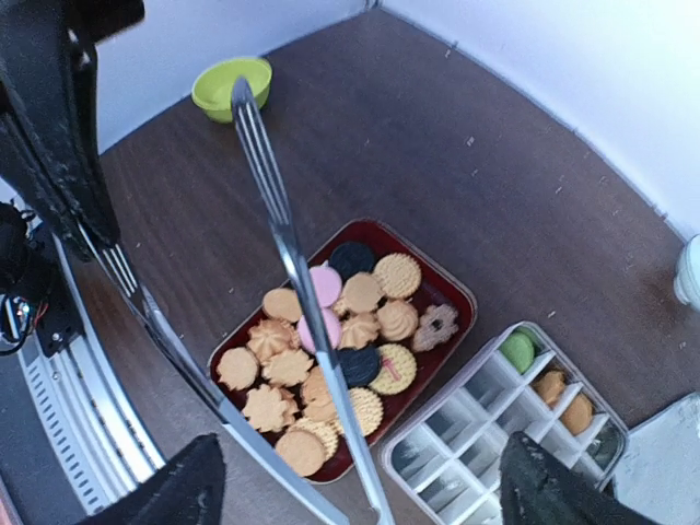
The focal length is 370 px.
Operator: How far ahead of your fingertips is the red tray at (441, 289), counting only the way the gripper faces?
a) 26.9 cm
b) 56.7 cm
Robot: a)
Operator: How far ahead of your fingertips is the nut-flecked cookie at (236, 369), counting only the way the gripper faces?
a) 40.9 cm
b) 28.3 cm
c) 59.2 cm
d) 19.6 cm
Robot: d)
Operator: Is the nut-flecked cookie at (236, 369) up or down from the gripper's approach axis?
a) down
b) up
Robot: a)
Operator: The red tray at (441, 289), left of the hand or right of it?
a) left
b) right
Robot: b)
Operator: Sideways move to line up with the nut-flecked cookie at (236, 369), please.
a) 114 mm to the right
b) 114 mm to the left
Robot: b)
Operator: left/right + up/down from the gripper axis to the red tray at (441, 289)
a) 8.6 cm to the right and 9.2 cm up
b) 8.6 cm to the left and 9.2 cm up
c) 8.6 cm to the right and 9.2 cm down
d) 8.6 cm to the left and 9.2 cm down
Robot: c)
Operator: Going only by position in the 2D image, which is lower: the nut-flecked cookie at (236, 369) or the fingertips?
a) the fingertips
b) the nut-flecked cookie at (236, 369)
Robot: a)
